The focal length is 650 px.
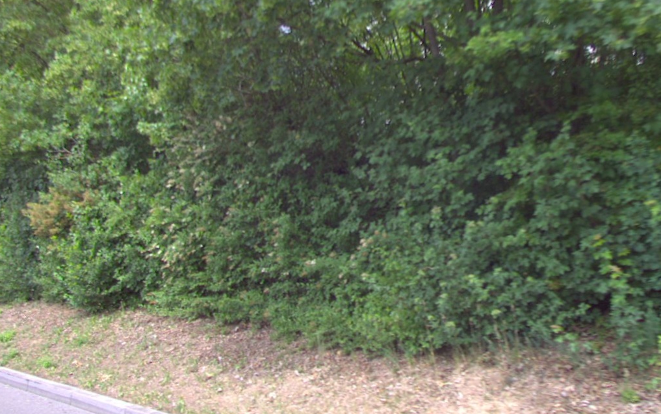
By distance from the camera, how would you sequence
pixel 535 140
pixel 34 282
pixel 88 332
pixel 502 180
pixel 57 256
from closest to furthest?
pixel 535 140, pixel 502 180, pixel 88 332, pixel 57 256, pixel 34 282

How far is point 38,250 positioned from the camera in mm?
10575

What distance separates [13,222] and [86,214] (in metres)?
2.46

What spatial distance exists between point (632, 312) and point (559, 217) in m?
0.98

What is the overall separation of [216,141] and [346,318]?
8.66ft

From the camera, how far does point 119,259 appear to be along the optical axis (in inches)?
346

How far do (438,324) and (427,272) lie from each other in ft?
1.56

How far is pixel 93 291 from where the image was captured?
8839 millimetres

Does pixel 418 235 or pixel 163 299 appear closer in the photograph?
pixel 418 235

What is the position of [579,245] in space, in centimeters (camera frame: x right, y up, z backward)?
(181, -27, -471)

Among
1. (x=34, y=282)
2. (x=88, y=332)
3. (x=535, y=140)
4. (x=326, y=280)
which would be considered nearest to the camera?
(x=535, y=140)

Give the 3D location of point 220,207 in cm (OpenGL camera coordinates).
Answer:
(-129, -1, -760)

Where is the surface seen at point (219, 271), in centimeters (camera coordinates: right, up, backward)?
(-134, -76, -779)

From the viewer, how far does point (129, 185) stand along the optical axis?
8.63 meters

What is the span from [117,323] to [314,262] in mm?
3652

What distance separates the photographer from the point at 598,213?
4552mm

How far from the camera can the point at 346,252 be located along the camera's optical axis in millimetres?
6430

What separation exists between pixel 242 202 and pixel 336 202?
1210 mm

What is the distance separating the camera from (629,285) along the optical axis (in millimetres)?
4229

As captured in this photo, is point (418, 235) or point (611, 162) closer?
point (611, 162)

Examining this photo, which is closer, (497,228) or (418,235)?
(497,228)

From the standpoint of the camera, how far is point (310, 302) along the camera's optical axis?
6.64 m

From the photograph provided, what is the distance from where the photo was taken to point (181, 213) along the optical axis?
7940mm
